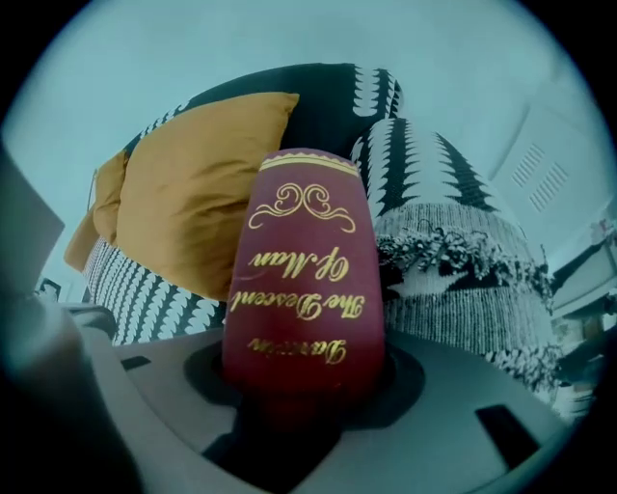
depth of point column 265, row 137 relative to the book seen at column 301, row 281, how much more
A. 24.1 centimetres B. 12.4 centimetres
B. 12.4 centimetres

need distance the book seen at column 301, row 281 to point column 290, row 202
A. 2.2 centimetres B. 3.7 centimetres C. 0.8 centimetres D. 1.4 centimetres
B. 3.7 centimetres

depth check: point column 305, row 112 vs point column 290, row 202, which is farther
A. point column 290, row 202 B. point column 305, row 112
B. point column 305, row 112

